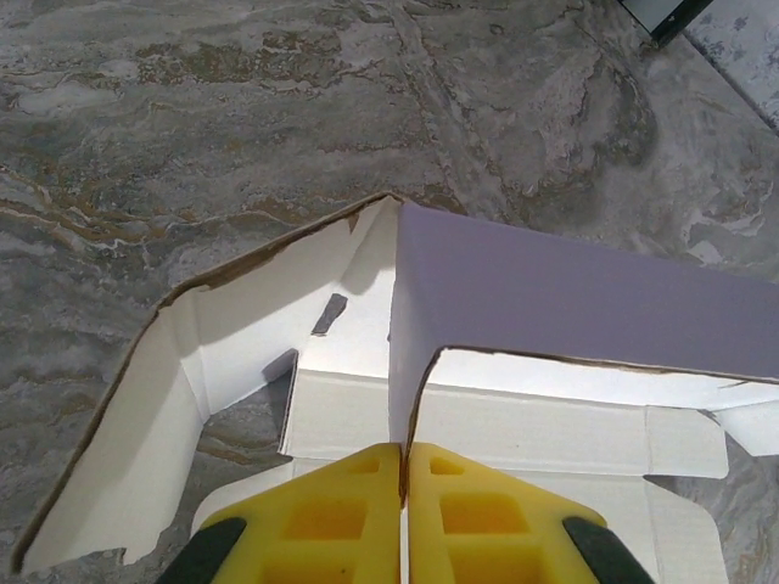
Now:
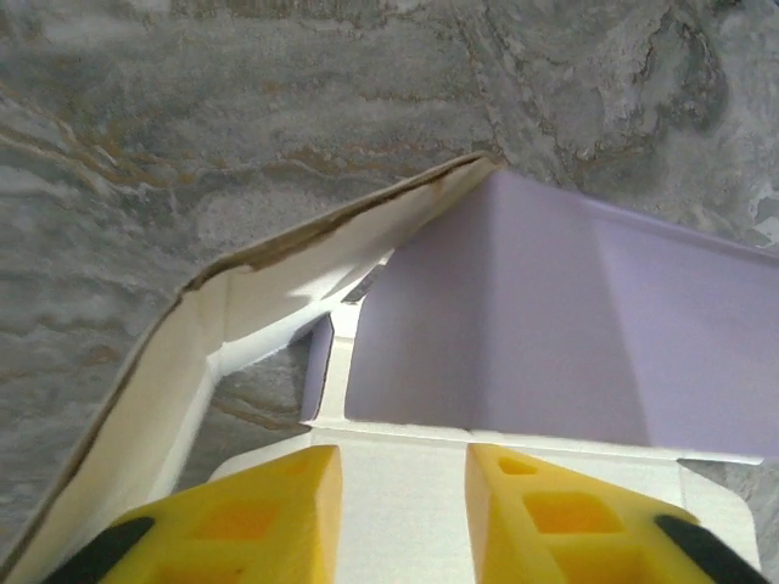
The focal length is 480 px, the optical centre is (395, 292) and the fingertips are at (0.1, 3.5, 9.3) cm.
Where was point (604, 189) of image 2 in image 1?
[548, 222]
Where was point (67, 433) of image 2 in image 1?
[48, 480]
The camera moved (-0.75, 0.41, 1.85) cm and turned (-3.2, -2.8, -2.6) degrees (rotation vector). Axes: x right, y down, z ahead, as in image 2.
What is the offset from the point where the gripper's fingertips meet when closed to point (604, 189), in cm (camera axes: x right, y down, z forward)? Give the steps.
Match in image 1: (548, 222)
Lens distortion: small
With the camera's turn undone = (548, 222) rotated by (3.2, 2.8, 2.6) degrees = (580, 201)
Shift in x = 580 - 604 = -24 px
Pixels from centre = 580 - 395 = 185 px
Depth = (focal length × move right - pixels from centre × move ahead) / shift = (480 × (-0.75) - 185 × 1.85) / (-24) = (-360 - 342.25) / (-24) = -702.25 / (-24) = 29.3 cm
Right of the camera ≈ 12.8 cm
Down from the camera ≈ -6.4 cm
From the fingertips = (right, down, depth) - fingertips = (12.8, -6.4, 29.3) - (0.1, 3.5, 9.3) = (12.7, -9.9, 20.0) cm
Between the fingers? no
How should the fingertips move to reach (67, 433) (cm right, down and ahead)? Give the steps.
Match in image 1: (48, 480)
Lens distortion: small
With the camera's turn undone = (48, 480) rotated by (3.2, 2.8, 2.6) degrees = (81, 430)
Shift in x = 81 - 67 = 14 px
Pixels from centre = 81 - 395 = -314 px
Depth = (focal length × move right - pixels from centre × move ahead) / shift = (480 × (-0.75) - (-314) × 1.85) / 14 = (-360 - (-580.9)) / 14 = 220.9 / 14 = 15.8 cm
Right of the camera ≈ -11.0 cm
Down from the camera ≈ 4.7 cm
From the fingertips = (right, down, depth) - fingertips = (-11.0, 4.7, 15.8) - (0.1, 3.5, 9.3) = (-11.1, 1.2, 6.5) cm
Between the fingers? no
